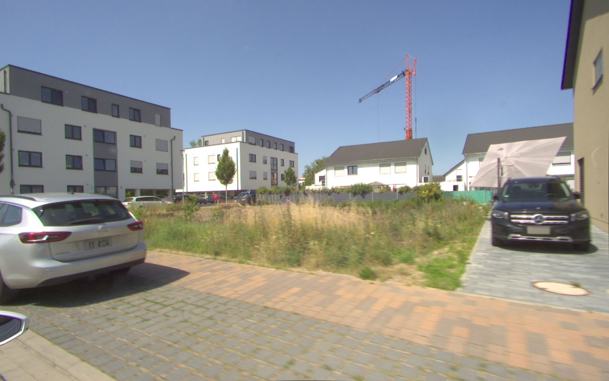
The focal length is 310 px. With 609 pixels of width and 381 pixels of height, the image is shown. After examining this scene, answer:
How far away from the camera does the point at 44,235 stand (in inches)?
158

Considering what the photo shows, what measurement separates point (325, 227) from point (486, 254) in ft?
12.2

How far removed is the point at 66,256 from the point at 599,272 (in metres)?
8.25

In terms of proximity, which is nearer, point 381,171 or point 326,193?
point 326,193

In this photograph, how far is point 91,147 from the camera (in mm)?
31949

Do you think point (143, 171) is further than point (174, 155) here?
No

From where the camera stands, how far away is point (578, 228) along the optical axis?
630 centimetres

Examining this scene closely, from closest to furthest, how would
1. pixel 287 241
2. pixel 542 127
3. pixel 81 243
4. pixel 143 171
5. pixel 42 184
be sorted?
pixel 81 243
pixel 287 241
pixel 42 184
pixel 143 171
pixel 542 127

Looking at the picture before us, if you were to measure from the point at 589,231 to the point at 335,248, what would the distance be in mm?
5186

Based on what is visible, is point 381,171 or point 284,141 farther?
point 284,141

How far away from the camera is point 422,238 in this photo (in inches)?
300

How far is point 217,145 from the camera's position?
54646mm

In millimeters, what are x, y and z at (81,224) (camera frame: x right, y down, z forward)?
(-3118, 380, 4346)

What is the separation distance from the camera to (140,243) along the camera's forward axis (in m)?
5.09

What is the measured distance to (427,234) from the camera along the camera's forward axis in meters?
8.81

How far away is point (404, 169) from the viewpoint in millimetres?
42806

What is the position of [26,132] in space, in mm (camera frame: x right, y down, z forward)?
(-24452, -5393, 27311)

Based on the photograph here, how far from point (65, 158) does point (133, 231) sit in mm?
32320

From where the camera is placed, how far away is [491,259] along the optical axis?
6402 millimetres

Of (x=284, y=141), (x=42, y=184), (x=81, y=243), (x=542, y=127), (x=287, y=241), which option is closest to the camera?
(x=81, y=243)

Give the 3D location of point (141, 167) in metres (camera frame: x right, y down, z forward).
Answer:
(-19.29, -3.28, 36.76)

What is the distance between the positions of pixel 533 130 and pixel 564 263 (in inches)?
1662

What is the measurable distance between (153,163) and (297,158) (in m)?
35.6
